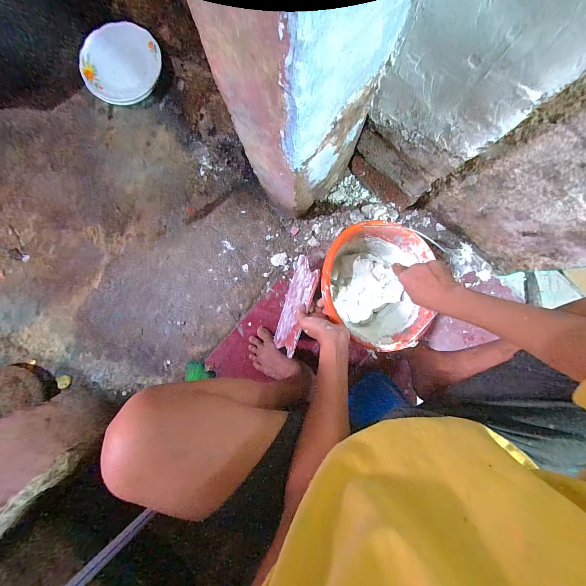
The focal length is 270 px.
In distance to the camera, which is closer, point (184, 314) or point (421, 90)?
point (421, 90)

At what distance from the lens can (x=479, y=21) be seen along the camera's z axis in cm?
25.8

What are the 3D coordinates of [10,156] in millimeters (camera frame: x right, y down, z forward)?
(-787, -381, 756)

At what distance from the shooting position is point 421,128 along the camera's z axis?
1.367ft

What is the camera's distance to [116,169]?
749mm

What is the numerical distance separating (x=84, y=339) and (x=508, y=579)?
0.884 meters

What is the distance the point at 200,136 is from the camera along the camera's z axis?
2.431 feet

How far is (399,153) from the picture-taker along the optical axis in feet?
1.649

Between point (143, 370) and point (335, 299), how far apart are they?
1.686ft

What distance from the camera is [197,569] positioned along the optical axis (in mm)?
589

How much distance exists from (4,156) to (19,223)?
0.186m

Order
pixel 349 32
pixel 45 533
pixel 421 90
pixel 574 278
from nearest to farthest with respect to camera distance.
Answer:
1. pixel 349 32
2. pixel 421 90
3. pixel 45 533
4. pixel 574 278

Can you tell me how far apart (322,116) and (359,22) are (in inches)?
3.97

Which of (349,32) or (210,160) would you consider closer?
(349,32)

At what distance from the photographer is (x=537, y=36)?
241 mm

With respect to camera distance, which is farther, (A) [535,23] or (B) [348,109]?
(B) [348,109]

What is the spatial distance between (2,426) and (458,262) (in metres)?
0.995

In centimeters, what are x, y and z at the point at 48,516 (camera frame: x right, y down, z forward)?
(-50.9, 46.6, 56.6)

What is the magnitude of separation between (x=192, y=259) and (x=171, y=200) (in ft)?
0.577

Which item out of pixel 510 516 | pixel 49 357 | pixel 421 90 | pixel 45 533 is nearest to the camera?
pixel 510 516

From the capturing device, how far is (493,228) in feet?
1.855

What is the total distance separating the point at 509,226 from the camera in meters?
0.526

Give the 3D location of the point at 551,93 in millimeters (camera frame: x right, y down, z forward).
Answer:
(253, -196, 266)
